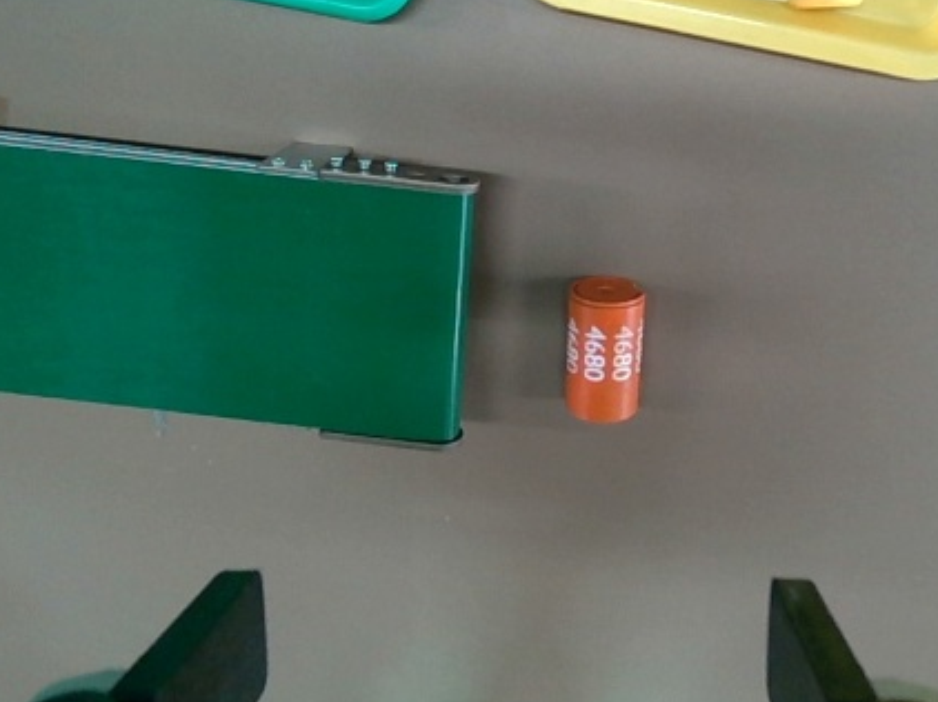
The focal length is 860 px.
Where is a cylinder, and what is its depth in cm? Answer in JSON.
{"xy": [603, 309], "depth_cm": 50.0}
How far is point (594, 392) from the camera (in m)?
0.52
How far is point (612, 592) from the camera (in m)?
0.62
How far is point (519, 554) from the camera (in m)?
0.61
